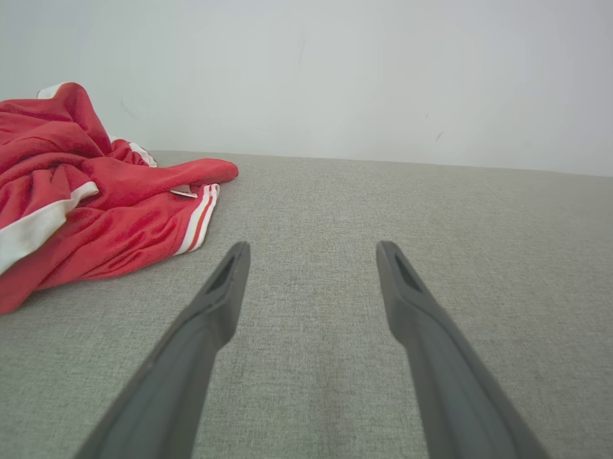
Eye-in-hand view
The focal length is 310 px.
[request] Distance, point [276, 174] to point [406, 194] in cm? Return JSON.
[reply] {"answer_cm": 15.4}
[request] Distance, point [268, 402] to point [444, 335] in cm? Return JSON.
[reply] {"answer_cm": 12.8}
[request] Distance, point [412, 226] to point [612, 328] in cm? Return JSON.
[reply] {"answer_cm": 16.1}
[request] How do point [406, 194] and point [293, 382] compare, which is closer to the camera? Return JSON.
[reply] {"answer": "point [293, 382]"}
